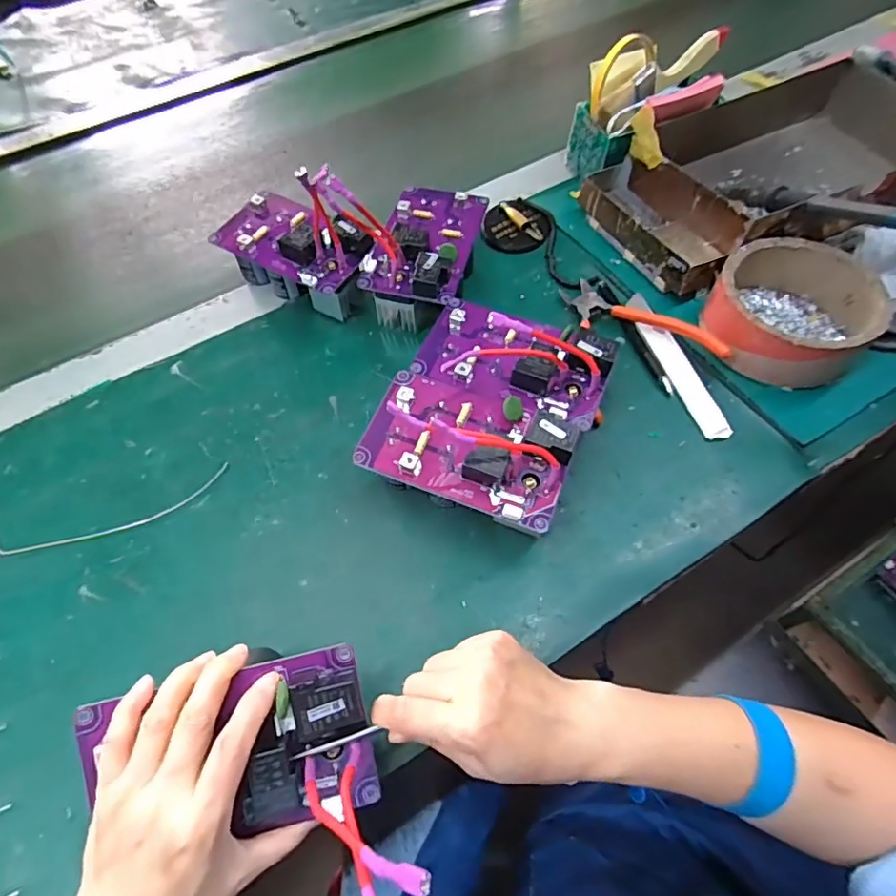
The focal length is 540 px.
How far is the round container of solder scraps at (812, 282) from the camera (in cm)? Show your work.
Edges: (700, 315), (893, 315)
Physical size ≈ 16.0 cm
Apparent size = 893 − 700 = 193 px
Depth = focal length × physical size ÷ apparent size = 540 × 16.0 ÷ 193 = 44.8 cm
